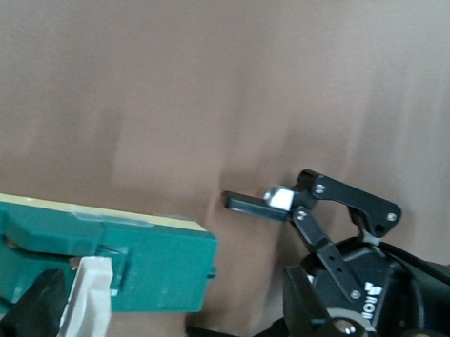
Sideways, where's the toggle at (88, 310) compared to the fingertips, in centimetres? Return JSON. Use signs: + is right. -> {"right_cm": -2.8}
